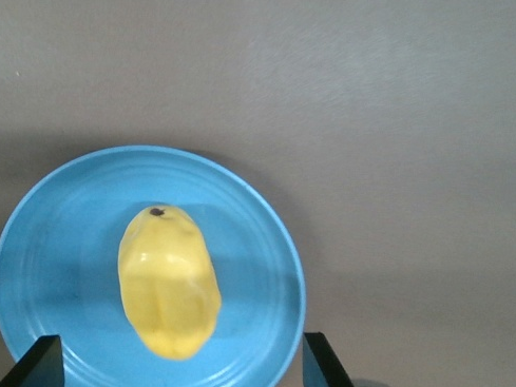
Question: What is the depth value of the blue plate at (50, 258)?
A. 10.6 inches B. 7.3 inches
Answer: A. 10.6 inches

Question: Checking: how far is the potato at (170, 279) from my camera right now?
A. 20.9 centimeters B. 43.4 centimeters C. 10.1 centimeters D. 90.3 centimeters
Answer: A. 20.9 centimeters

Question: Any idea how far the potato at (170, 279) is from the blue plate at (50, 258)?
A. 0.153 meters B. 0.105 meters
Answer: B. 0.105 meters

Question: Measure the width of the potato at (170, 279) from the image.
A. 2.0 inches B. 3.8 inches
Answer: A. 2.0 inches

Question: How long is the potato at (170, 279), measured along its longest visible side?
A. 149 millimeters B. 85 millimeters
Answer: B. 85 millimeters

